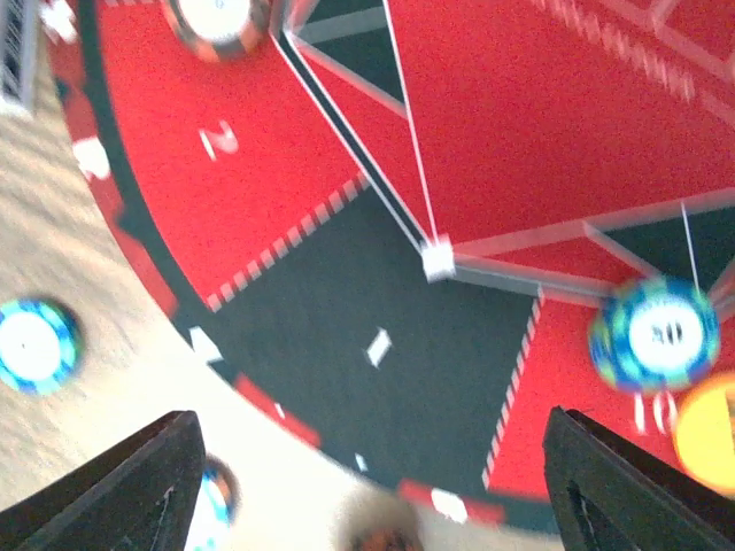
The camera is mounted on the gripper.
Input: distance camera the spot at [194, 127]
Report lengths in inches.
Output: 7.5 in
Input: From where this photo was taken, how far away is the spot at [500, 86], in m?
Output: 0.182 m
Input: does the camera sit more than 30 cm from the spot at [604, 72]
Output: No
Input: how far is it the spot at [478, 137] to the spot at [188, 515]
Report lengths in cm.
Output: 16.3 cm
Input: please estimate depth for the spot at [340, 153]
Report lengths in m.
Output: 0.188 m
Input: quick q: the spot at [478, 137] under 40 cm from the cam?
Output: Yes
